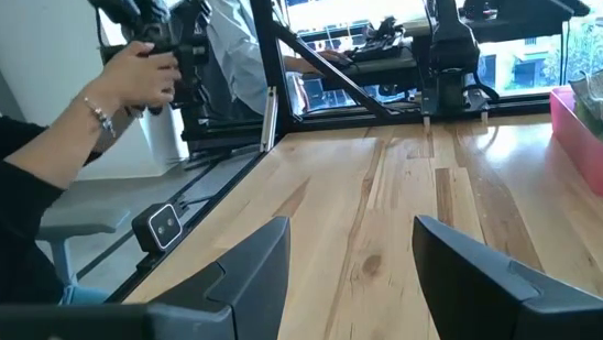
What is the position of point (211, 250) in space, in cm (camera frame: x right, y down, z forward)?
(-10.3, 9.3, 42.3)

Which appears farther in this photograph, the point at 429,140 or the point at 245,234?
the point at 429,140

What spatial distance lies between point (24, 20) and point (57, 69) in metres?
0.296

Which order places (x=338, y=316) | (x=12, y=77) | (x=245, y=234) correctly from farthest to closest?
(x=12, y=77) > (x=245, y=234) > (x=338, y=316)

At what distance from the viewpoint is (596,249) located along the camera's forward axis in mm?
310

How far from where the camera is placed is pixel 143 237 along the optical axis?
410 mm

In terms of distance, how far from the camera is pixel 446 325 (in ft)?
0.276

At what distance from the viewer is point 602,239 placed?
32.0 centimetres

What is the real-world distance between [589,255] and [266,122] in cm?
57.0

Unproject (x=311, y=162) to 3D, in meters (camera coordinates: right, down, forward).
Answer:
(0.019, -0.013, 0.629)

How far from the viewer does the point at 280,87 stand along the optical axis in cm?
80.5

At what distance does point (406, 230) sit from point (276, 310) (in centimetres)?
33.1

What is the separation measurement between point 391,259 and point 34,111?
270.5 cm

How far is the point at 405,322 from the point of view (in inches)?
10.98

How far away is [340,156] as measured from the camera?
62.8 centimetres

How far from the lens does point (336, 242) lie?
1.296ft

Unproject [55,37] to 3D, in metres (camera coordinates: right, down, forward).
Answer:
(-1.427, -0.767, 2.160)

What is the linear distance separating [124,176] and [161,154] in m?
0.296

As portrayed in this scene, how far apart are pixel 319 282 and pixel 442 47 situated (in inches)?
20.26

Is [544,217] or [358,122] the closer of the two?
[544,217]

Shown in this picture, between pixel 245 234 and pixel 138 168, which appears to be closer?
pixel 245 234

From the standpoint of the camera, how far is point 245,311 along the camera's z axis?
0.211ft

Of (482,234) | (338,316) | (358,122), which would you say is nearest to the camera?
(338,316)
